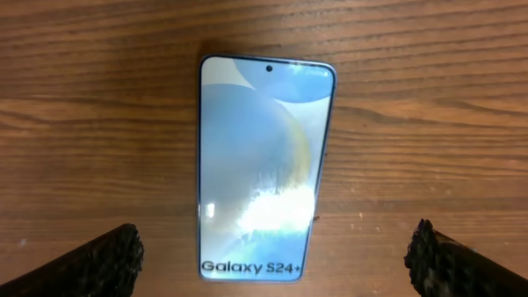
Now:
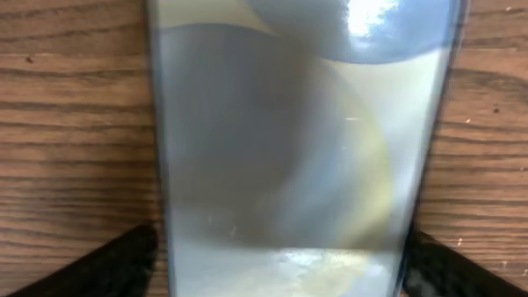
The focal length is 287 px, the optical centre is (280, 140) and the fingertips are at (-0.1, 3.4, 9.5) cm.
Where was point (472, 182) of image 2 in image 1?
[355, 159]
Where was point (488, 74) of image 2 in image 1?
[359, 109]
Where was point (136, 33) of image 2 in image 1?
[191, 88]
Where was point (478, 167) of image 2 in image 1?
[358, 152]
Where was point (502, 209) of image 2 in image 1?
[371, 172]
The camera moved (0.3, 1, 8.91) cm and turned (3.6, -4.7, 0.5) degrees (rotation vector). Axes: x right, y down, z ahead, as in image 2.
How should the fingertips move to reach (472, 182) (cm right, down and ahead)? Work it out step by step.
In image 1: (355, 159)
Lens distortion: small
Without the rotation = (355, 159) rotated by (-3.6, 4.7, -0.5) degrees = (382, 177)
Parallax in x = 382 - 472 = -90 px
Pixels from centre = 382 - 280 = 102 px
Depth = (focal length * move right - pixels from centre * move ahead) / parallax = (287 * 0.3 - 102 * 8.91) / (-90) = (86.1 - 908.82) / (-90) = -822.72 / (-90) = 9.1 cm
Right of the camera = (x - centre x) * depth / focal length = (472 - 280) * 9.1 / 287 = 6.1 cm
Down from the camera = (y - centre y) * depth / focal length = (182 - 140) * 9.1 / 287 = 1.3 cm
From the fingertips = (right, down, depth) - fingertips = (6.1, 1.3, 9.1) - (-0.1, 3.4, 9.5) = (6.2, -2.1, -0.4) cm
Between the fingers? no
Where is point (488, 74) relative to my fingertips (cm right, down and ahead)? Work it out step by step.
In image 1: (359, 109)
Lens distortion: small
Without the rotation = (359, 109) rotated by (-3.6, 4.7, -0.5) degrees = (384, 126)
Parallax in x = 384 - 488 = -104 px
Pixels from centre = 384 - 280 = 104 px
Depth = (focal length * move right - pixels from centre * move ahead) / parallax = (287 * 0.3 - 104 * 8.91) / (-104) = (86.1 - 926.64) / (-104) = -840.54 / (-104) = 8.1 cm
Right of the camera = (x - centre x) * depth / focal length = (488 - 280) * 8.1 / 287 = 5.9 cm
Down from the camera = (y - centre y) * depth / focal length = (74 - 140) * 8.1 / 287 = -1.9 cm
From the fingertips = (right, down, depth) - fingertips = (5.9, -1.9, 8.1) - (-0.1, 3.4, 9.5) = (6.0, -5.3, -1.4) cm
Between the fingers? no
